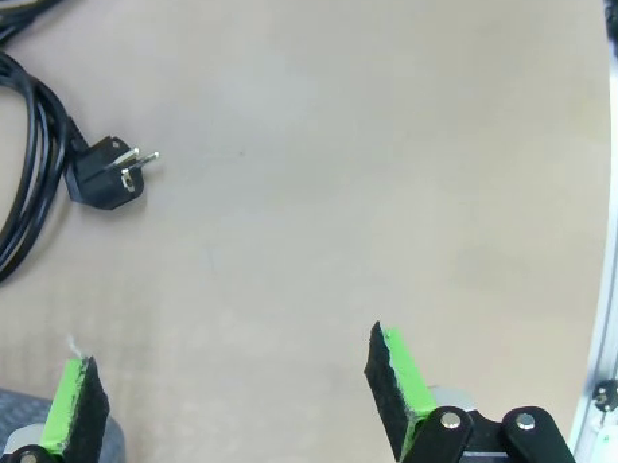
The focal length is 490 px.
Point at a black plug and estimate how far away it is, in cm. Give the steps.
Location: (103, 174)
Opposite edges: (96, 206), (121, 140)
Apparent size = sqrt((121 - 96)^2 + (206 - 140)^2) = 71 px
Actual size ≈ 3.9 cm
Distance = focal length * actual size / apparent size = 490 * 3.9 / 71 = 26.9 cm
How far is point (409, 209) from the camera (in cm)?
27.5
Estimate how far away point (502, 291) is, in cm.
27.4
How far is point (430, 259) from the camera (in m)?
0.275
